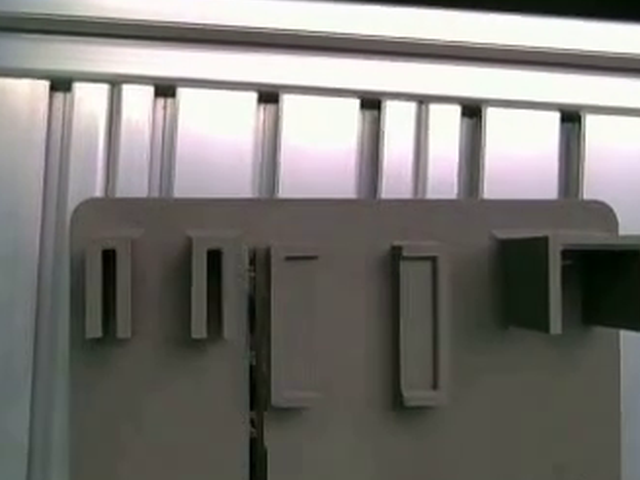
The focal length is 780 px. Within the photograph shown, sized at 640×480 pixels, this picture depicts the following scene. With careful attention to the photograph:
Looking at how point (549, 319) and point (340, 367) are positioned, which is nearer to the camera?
point (549, 319)

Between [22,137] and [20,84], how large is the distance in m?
0.020

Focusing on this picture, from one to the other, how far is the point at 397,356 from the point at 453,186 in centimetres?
6.9

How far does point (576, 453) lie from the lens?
12.05 inches

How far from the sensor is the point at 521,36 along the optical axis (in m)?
0.312

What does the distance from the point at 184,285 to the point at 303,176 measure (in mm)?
61

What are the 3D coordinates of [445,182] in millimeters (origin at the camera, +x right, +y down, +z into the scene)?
(47, -22, 307)

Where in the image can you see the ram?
(256, 344)

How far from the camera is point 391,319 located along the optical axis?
0.294 metres

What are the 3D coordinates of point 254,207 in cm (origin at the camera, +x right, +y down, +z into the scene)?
(-2.5, -1.2, 28.6)

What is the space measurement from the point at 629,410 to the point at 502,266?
0.077 meters

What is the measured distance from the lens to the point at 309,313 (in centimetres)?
28.1

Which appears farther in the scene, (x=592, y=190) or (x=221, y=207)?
(x=592, y=190)

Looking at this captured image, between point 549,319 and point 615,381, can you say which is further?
point 615,381

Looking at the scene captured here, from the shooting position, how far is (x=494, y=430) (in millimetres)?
301

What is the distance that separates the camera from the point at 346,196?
0.980 ft

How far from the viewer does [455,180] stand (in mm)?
308

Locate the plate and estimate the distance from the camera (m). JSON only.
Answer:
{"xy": [363, 479], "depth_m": 0.292}

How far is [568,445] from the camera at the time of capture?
0.306 m
